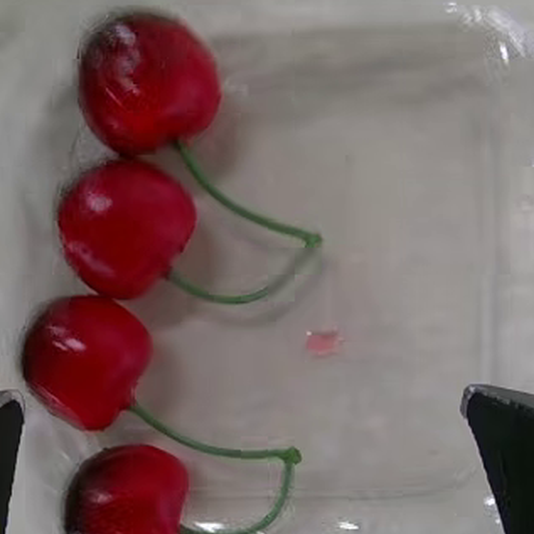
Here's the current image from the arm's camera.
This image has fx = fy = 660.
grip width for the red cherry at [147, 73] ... 33 mm.
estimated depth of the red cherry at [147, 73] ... 143 mm.
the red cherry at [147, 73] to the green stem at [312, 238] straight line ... 56 mm.
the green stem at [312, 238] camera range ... 166 mm.
